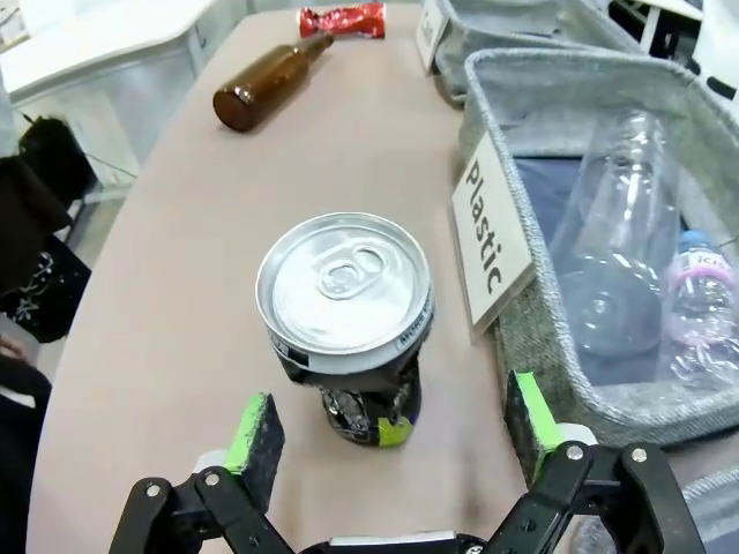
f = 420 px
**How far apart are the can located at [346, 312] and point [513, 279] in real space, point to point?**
Approximately 11.6 centimeters.

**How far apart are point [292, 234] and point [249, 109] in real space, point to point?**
Approximately 29.0 centimeters.

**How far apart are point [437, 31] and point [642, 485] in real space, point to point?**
Approximately 47.3 centimeters.

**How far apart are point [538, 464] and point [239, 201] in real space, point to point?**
Approximately 30.5 centimeters.

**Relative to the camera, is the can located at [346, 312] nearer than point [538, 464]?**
No

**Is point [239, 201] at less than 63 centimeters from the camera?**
Yes

